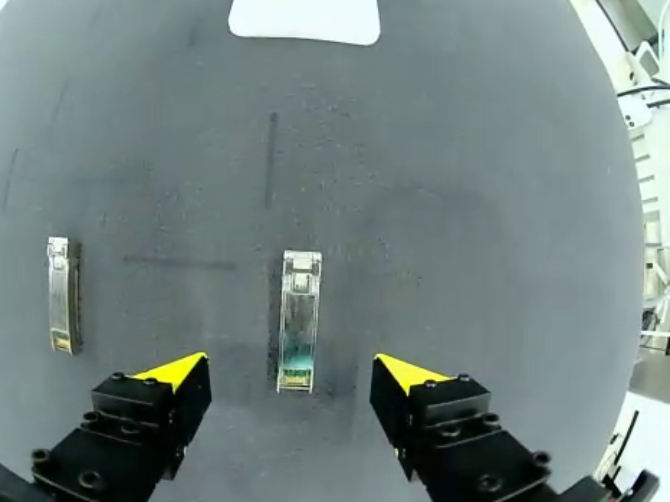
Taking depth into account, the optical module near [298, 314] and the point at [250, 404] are 0.05 m apart.
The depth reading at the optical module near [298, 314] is 0.11 m.
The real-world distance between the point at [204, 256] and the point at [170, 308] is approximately 0.03 m.
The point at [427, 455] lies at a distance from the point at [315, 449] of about 0.07 m.
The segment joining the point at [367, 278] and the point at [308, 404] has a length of 0.06 m.
